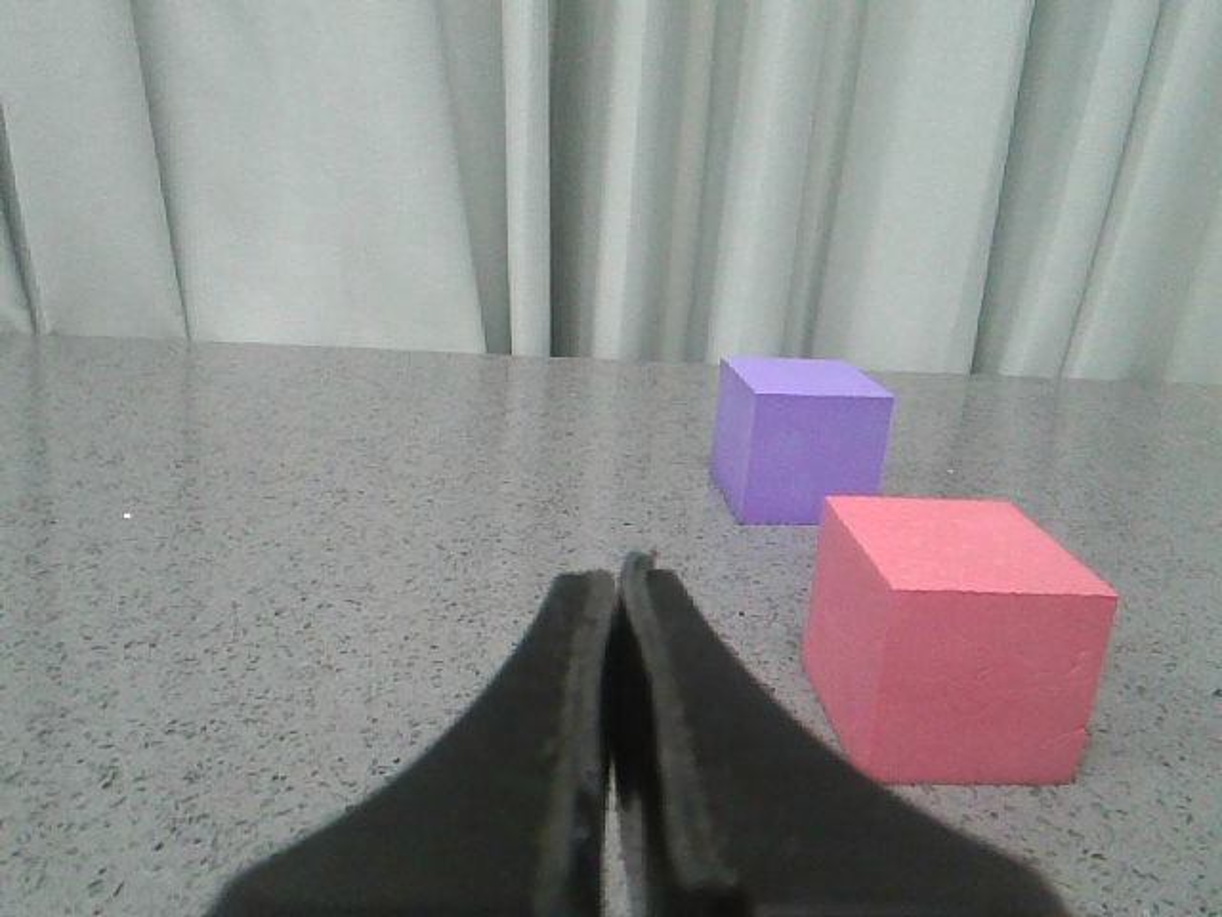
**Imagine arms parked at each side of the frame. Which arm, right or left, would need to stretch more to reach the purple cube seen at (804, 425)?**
Left

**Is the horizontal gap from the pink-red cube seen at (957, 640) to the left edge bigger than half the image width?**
Yes

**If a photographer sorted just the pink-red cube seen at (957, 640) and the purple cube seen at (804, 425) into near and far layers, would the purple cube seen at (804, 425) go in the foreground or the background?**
The background

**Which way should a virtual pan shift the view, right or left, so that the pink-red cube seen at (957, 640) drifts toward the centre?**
Right

